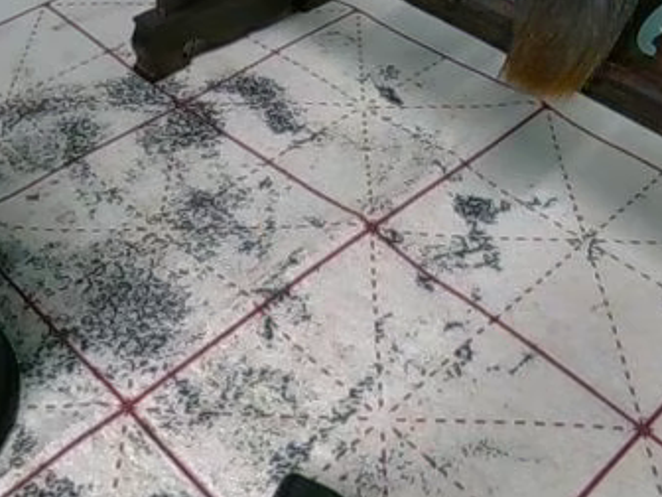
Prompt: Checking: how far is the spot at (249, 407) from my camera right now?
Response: Roughly 8.4 in.

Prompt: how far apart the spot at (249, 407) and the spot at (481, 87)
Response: Roughly 6.9 in.

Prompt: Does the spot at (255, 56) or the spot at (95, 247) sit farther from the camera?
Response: The spot at (255, 56).

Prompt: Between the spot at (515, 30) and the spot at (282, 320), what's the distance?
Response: Roughly 4.0 in.

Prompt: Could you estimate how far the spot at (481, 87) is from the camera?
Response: Roughly 12.8 in.

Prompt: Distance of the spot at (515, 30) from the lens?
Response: Roughly 8.5 in.

